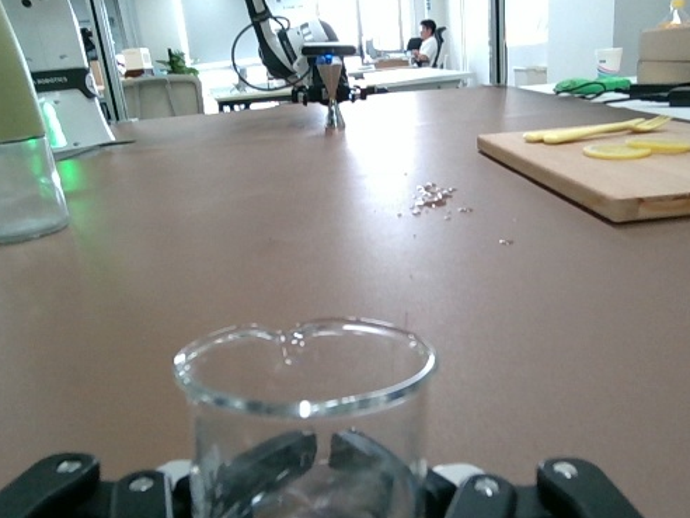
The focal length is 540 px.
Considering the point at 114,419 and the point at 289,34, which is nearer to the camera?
the point at 114,419

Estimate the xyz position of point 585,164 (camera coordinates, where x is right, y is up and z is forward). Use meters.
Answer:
(0.207, 0.081, 0.454)

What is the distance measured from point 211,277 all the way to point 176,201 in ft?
0.779

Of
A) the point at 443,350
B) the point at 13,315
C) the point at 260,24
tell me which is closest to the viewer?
the point at 443,350

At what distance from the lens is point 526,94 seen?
1274mm

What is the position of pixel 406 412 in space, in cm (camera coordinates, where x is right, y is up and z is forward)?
(1.3, -3.2, 11.6)

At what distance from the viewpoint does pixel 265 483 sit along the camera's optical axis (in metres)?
0.107

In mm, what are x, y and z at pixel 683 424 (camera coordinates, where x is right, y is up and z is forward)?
(110, -54, 173)

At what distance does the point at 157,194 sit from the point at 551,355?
492 mm

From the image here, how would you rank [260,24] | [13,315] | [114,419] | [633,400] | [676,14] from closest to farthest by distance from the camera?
[633,400], [114,419], [13,315], [260,24], [676,14]

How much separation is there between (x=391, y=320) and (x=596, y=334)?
92 mm

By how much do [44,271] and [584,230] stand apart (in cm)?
37.2

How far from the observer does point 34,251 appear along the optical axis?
436 millimetres

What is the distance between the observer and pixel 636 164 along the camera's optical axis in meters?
0.437

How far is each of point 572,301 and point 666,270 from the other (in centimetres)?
6.6

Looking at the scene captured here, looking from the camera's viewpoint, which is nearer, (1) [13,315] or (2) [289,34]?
(1) [13,315]

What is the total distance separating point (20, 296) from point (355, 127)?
2.404 feet

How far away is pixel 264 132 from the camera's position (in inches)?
40.49

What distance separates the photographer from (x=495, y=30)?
1.543 meters

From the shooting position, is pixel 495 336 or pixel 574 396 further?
pixel 495 336

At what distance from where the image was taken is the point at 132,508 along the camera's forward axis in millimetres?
106

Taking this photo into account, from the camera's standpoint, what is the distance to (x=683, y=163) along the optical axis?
427 mm

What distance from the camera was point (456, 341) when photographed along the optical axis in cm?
23.8
